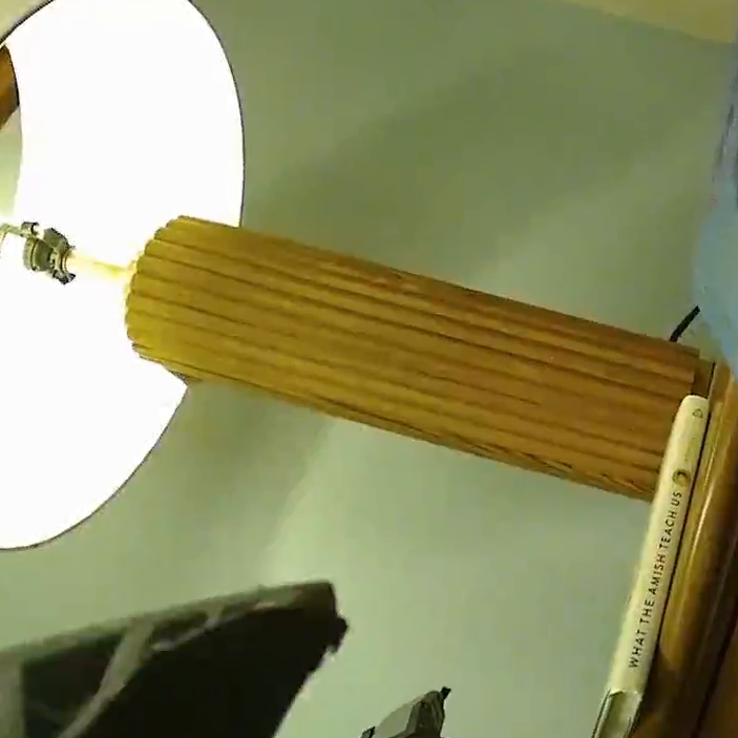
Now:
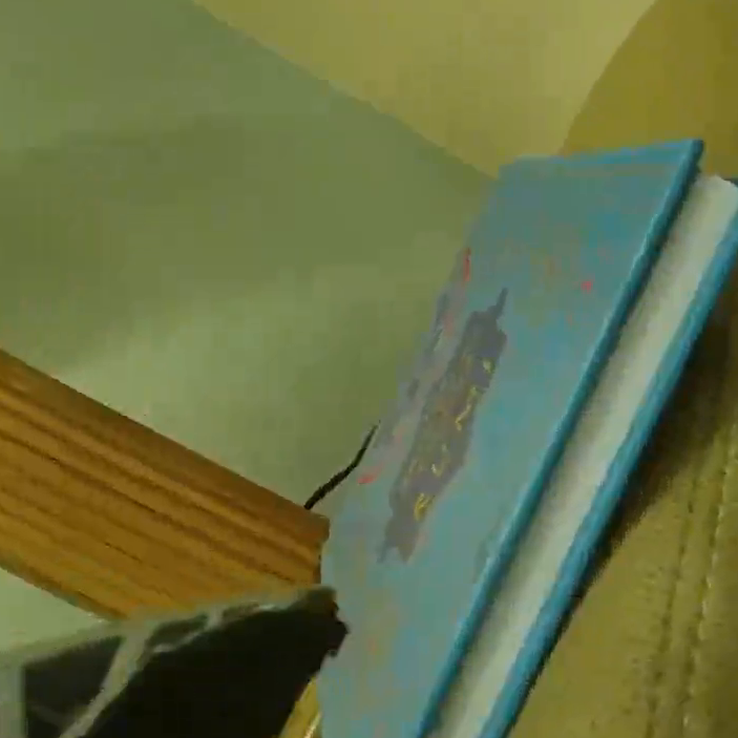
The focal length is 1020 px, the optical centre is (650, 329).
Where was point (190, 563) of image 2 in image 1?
[585, 400]
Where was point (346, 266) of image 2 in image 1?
[650, 161]
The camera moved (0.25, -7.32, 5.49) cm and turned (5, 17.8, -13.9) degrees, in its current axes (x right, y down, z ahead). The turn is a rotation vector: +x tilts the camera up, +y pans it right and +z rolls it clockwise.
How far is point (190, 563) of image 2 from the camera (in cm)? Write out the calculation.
Match in image 1: (585, 400)
Lens distortion: too large to triangulate
Depth by eye ≈ 60.4 cm
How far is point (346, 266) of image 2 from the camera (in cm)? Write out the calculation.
Match in image 1: (650, 161)
Lens distortion: small
Corrected for the turn = (650, 161) rotated by (-5, -17.8, 13.9) degrees = (359, 212)
Parallax in y = 212 − 266 = -54 px
Pixels from centre = 212 − 329 = -117 px
Depth = (focal length × move down − pixels from centre × move ahead) ÷ parallax = (1020 × (-7.32) − (-117) × 5.49) ÷ (-54) = (-7466.4 − (-642.33)) ÷ (-54) = -6824.07 ÷ (-54) = 126.4 cm
